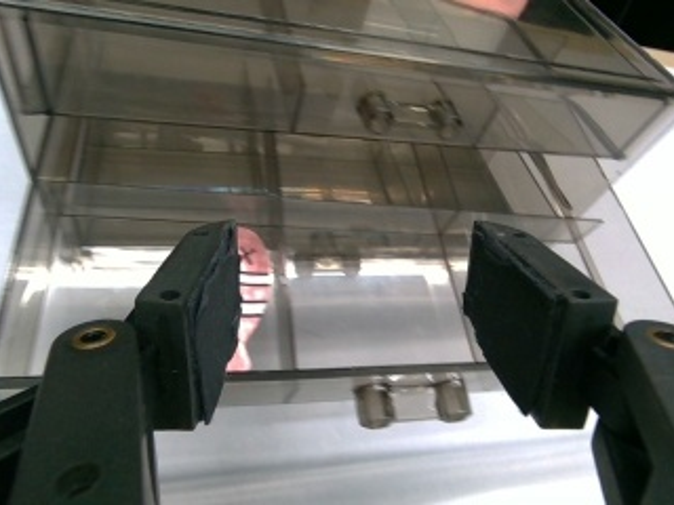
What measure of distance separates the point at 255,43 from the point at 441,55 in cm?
5.9

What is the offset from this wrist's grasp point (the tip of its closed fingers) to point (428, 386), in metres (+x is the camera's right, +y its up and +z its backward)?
(0.020, -0.038, -0.024)

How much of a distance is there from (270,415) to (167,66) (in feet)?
0.390

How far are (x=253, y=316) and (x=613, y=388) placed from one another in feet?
0.441

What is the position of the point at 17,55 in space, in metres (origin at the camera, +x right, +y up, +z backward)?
(-0.082, 0.051, -0.114)

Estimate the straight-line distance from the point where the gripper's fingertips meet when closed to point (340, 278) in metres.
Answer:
0.094

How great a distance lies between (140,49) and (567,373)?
0.127 metres

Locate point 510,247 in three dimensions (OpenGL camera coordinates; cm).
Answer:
(3.5, 0.1, -9.4)

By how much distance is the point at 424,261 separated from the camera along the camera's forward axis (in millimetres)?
226

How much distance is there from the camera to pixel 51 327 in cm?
15.9

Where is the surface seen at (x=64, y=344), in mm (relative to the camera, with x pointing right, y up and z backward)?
(-41, -14, -67)

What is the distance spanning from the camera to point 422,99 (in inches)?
6.03

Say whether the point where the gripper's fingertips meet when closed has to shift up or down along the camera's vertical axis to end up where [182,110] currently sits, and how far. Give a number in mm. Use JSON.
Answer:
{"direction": "up", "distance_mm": 45}

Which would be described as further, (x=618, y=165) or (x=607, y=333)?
(x=618, y=165)

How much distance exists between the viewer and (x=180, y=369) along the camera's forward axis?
74 mm

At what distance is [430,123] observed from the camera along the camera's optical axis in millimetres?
152

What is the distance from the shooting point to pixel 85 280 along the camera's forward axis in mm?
172

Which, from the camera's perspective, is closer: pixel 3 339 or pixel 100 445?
pixel 100 445

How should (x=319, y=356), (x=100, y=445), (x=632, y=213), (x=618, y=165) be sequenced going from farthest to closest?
(x=632, y=213), (x=618, y=165), (x=319, y=356), (x=100, y=445)

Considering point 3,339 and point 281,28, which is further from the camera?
point 281,28

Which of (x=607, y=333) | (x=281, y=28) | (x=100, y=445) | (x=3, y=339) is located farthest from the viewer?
(x=281, y=28)

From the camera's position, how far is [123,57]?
0.400 ft

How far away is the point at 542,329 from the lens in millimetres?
80

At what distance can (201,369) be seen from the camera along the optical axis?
3.00 inches

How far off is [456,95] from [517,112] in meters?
0.028

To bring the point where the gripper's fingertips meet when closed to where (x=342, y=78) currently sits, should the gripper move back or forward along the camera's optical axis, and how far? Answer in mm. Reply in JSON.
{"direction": "forward", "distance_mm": 29}

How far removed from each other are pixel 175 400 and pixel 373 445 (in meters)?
0.109
